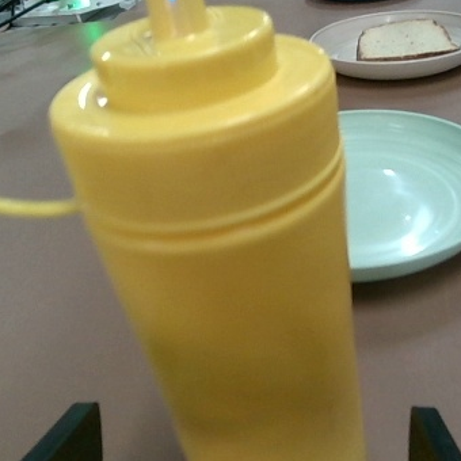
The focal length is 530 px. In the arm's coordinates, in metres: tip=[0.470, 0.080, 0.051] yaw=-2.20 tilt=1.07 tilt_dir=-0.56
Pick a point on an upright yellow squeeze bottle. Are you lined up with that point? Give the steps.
Upright yellow squeeze bottle: at (227, 292)
Where the gripper would land if lowered straight down: (261, 416)
Offset right in the picture ≈ 0.005 m, ignoring height (the point only appears left of the landing spot because of the viewpoint)
Offset up in the picture ≈ -0.019 m, ignoring height (the point only appears above the landing spot because of the viewpoint)
Picture right, in the arm's axes = (cos(yaw), sin(yaw)) = (cos(-2.20), sin(-2.20)) = (-0.589, -0.808)
Picture up, in the arm's axes = (-sin(yaw), cos(yaw)) = (0.808, -0.589)
Move = offset right * picture right + offset up * picture up = 0.005 * (-0.589, -0.808) + (-0.019) * (0.808, -0.589) = (-0.018, 0.007) m
Goal = tip + move = (0.470, 0.080) + (-0.018, 0.007) = (0.452, 0.087) m
Length of the move = sqrt((-0.018)^2 + 0.007^2) = 0.019 m
Lined up (within 0.02 m)? 0.019 < 0.02, so yes
